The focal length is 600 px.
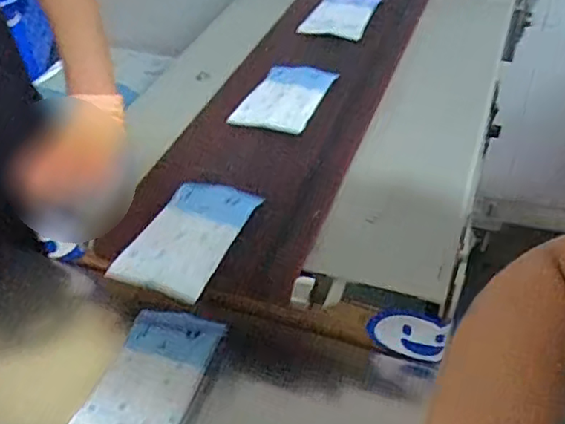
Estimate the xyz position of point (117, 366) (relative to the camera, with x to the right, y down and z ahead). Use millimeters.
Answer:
(-144, 135, 526)

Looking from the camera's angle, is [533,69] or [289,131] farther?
[533,69]

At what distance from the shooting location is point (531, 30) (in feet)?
4.043

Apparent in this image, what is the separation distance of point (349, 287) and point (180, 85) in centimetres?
84.9

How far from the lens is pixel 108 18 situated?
1540 millimetres

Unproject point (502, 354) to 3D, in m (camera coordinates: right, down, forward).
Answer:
(0.134, 0.087, 0.360)

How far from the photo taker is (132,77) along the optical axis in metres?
1.253

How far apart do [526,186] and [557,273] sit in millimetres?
1374

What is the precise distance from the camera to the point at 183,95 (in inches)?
49.03

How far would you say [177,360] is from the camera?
20.89 inches

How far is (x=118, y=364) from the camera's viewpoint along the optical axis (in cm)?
52.8

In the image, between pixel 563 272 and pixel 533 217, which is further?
pixel 533 217

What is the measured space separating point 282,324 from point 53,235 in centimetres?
26.1

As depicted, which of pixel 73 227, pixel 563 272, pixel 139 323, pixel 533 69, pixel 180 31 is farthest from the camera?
pixel 180 31

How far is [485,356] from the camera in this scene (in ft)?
1.199

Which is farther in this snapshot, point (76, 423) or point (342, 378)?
point (342, 378)

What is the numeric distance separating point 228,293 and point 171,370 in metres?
0.103

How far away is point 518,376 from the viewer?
35.5 centimetres

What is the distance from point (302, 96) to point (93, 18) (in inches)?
9.51

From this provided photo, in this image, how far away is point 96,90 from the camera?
65.7 cm

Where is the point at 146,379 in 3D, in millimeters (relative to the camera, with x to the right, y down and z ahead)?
(-116, 143, 515)

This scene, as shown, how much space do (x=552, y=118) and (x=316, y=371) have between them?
111.6 centimetres

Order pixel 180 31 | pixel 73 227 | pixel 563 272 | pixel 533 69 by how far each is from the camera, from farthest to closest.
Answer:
1. pixel 180 31
2. pixel 533 69
3. pixel 73 227
4. pixel 563 272
